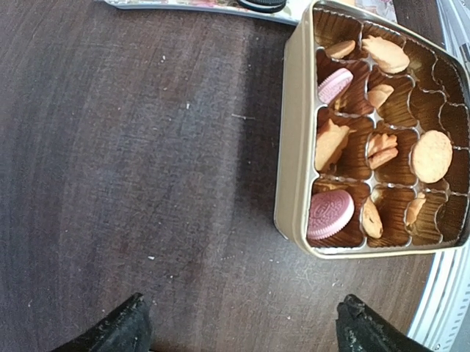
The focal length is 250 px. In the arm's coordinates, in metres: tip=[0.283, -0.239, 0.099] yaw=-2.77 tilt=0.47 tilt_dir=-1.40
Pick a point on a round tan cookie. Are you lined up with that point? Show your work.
Round tan cookie: pixel (431, 157)
Where the gripper would land: (232, 256)
Error right in the image ≈ 0.149 m
Error up in the image ≈ 0.076 m
Image right, in the arm's axes = (cos(yaw), sin(yaw)) = (cos(-2.77), sin(-2.77)) = (-0.932, -0.363)
Image up, in the arm's axes = (-sin(yaw), cos(yaw)) = (0.363, -0.932)
Move = error right × image right + error up × image up = 0.149 × (-0.932, -0.363) + 0.076 × (0.363, -0.932) = (-0.111, -0.125) m
New position = tip + move = (0.283, -0.239) + (-0.111, -0.125) = (0.172, -0.364) m
Length of the move = √((-0.111)² + (-0.125)²) = 0.167 m
Lined up (within 0.02 m)? 0.167 ≥ 0.02, so no
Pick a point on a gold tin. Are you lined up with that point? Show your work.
Gold tin: pixel (429, 99)
Where the gripper would land: (232, 256)
Error right in the image ≈ 0.165 m
Error up in the image ≈ 0.129 m
Image right, in the arm's axes = (cos(yaw), sin(yaw)) = (cos(-2.77), sin(-2.77)) = (-0.932, -0.363)
Image up, in the arm's axes = (-sin(yaw), cos(yaw)) = (0.363, -0.932)
Move = error right × image right + error up × image up = 0.165 × (-0.932, -0.363) + 0.129 × (0.363, -0.932) = (-0.107, -0.180) m
New position = tip + move = (0.283, -0.239) + (-0.107, -0.180) = (0.176, -0.419) m
Length of the move = √((-0.107)² + (-0.180)²) = 0.209 m
Lined up (within 0.02 m)? 0.209 ≥ 0.02, so no
